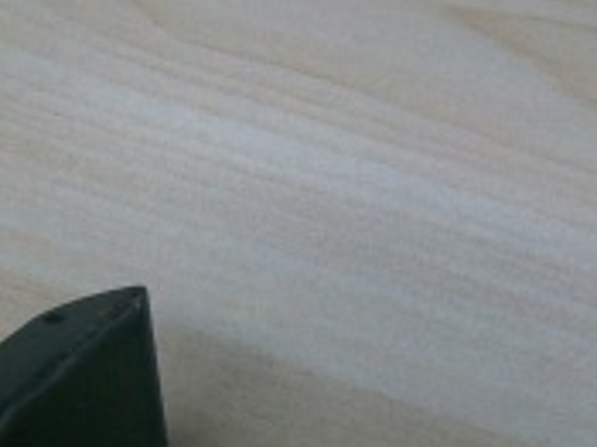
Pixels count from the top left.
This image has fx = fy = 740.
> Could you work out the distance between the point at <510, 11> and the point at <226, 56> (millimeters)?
51 millimeters
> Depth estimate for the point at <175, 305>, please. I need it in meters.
0.112 meters
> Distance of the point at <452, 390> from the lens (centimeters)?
9.7 centimeters
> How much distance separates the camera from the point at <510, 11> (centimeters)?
13.0 centimeters
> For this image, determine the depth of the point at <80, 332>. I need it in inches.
3.0 inches
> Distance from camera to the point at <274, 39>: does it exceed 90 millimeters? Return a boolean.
true
